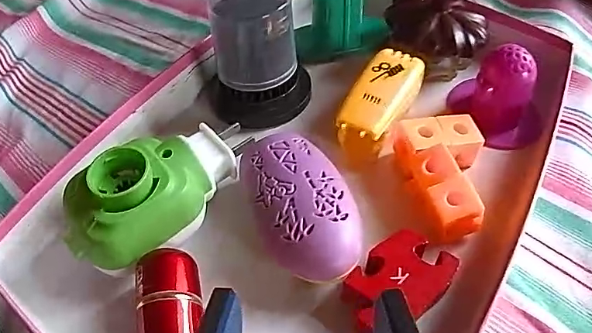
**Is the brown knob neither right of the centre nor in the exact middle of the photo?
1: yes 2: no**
2

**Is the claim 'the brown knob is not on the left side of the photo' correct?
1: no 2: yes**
2

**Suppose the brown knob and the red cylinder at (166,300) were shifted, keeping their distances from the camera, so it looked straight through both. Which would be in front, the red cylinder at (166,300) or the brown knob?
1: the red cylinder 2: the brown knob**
1

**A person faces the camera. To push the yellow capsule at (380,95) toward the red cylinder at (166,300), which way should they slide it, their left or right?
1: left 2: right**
2

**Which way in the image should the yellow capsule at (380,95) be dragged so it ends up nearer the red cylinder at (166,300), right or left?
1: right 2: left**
2

